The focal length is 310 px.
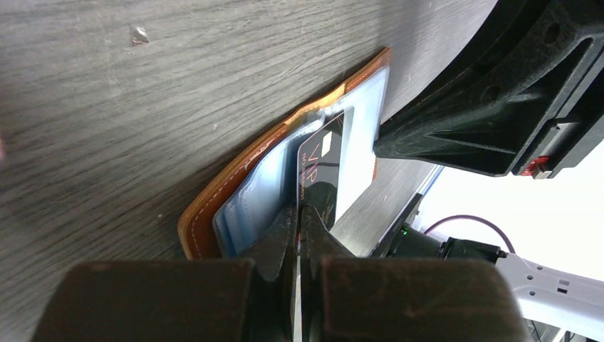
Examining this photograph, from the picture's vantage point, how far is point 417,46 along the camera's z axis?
225 millimetres

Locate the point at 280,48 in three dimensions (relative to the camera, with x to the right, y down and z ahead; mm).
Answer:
(-8, -44, 109)

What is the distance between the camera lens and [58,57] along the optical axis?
59 millimetres

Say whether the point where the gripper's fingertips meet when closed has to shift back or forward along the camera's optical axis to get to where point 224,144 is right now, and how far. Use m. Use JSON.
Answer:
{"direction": "back", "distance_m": 0.044}

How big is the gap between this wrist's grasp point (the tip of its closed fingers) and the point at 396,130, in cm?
8.6

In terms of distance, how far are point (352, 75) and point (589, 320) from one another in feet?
1.181

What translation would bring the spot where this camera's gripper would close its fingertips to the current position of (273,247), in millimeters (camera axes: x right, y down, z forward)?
(-6, 4, -60)

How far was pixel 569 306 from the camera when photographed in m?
0.317

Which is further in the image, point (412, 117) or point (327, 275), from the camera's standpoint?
point (412, 117)

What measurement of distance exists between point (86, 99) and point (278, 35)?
0.063 metres

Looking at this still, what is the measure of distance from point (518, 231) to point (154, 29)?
78.9cm

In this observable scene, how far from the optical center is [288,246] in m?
0.091

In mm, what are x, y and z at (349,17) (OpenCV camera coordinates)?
(21, -69, 136)

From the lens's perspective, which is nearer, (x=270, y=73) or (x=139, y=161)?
(x=139, y=161)

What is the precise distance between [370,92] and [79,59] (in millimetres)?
140

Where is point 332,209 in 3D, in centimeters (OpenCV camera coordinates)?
(1.9, 2.2, 18.4)

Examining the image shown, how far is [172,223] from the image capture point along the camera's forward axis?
0.101m

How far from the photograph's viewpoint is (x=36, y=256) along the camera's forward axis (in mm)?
70

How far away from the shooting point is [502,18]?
0.145 metres

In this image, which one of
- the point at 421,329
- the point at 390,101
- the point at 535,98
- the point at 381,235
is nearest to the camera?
the point at 421,329

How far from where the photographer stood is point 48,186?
0.218ft

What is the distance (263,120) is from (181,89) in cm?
3.9

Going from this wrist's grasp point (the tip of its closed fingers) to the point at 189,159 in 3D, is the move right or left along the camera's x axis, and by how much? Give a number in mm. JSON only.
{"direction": "left", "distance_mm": 33}

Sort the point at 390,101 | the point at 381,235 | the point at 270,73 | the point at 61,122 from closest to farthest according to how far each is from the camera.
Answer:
the point at 61,122
the point at 270,73
the point at 390,101
the point at 381,235

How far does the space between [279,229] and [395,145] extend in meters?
0.116

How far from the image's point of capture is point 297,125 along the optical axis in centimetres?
13.1
